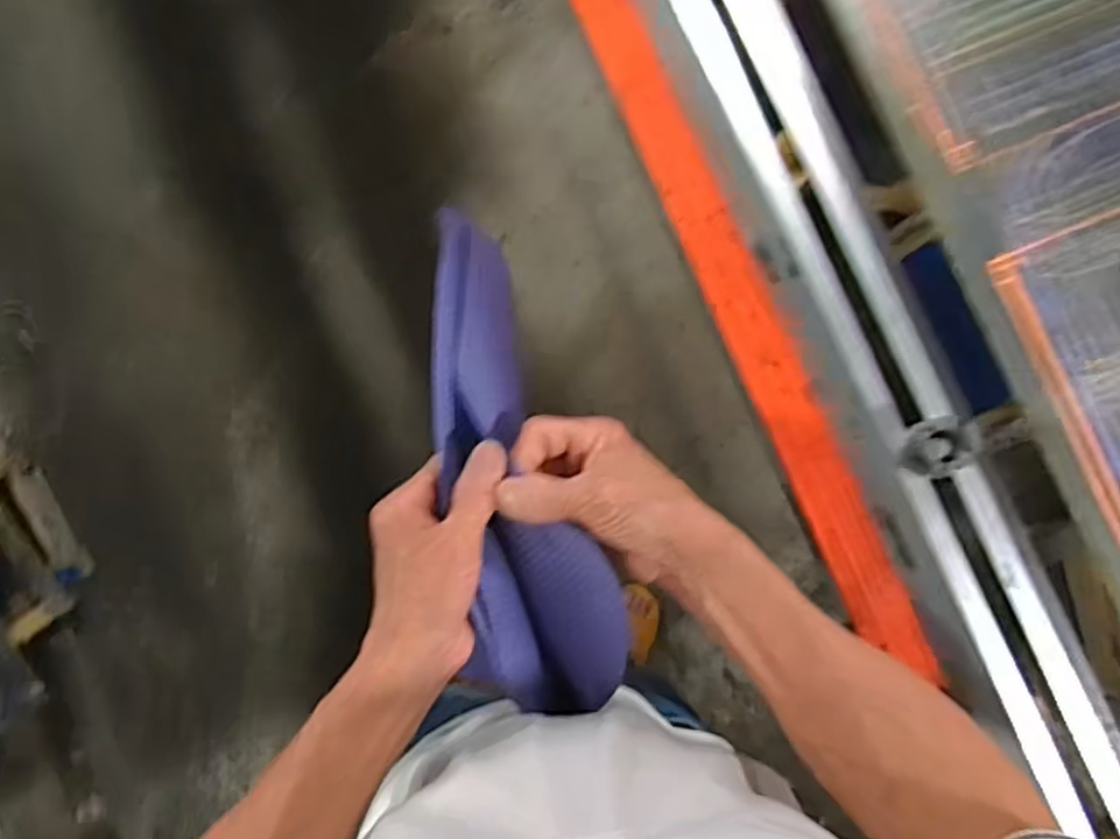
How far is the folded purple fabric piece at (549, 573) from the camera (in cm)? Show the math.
Opposite edges: (469, 219), (542, 714)
True span ~ 29.4 cm
Apparent span = sqrt((542 - 469)**2 + (714 - 219)**2) = 500 px
Focal length ~ 760 px
Depth = focal length * true span / apparent span = 760 * 29.4 / 500 = 44.7 cm
